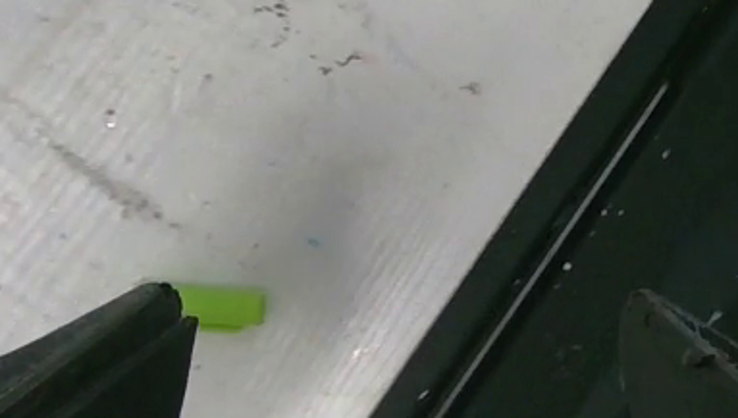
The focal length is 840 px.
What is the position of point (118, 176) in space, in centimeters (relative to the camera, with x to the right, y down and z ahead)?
(-8.1, -1.1, 27.6)

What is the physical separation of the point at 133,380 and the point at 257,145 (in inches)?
6.51

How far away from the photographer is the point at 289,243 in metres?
0.29

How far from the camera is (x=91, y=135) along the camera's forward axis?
274mm

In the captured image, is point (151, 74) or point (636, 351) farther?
point (151, 74)

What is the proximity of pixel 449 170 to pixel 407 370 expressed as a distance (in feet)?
0.24

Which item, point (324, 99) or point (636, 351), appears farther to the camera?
point (324, 99)

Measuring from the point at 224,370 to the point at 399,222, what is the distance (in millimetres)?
78

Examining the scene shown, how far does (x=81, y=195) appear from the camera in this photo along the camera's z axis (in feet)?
0.90

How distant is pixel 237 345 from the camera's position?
286 millimetres

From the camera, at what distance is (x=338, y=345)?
0.957 ft

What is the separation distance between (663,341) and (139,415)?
7.8cm

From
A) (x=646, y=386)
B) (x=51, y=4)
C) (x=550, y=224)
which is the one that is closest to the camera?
(x=646, y=386)

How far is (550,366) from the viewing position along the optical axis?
0.31 metres

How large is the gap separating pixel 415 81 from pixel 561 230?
3.05 inches

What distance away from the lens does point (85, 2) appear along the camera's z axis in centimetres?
27.2

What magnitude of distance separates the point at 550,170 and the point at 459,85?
0.05 metres

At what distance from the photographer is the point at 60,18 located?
10.67 inches

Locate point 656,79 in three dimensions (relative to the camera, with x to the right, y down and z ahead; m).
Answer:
(0.110, -0.049, 0.310)

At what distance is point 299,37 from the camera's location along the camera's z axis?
0.933 ft

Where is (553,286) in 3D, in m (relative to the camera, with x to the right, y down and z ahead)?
(0.069, 0.029, 0.306)

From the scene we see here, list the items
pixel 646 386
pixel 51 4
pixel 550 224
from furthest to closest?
pixel 550 224 → pixel 51 4 → pixel 646 386
